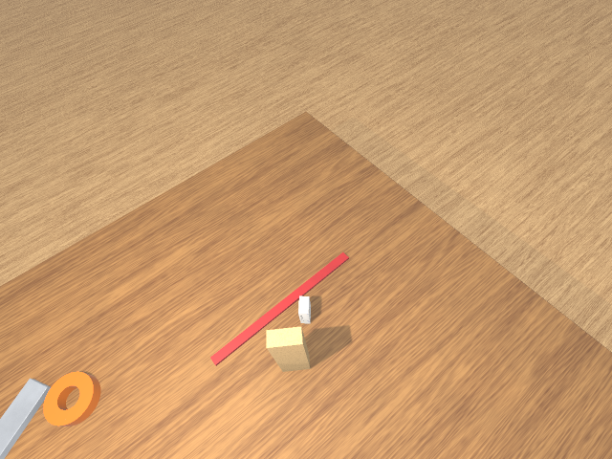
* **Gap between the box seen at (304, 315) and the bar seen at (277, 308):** 0.014m
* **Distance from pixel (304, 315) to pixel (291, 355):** 0.093m
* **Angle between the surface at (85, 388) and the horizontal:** 0°
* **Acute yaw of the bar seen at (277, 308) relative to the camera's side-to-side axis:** 39°
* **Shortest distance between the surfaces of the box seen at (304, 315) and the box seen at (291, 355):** 0.048m
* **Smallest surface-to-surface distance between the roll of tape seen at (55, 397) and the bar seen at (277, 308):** 0.170m
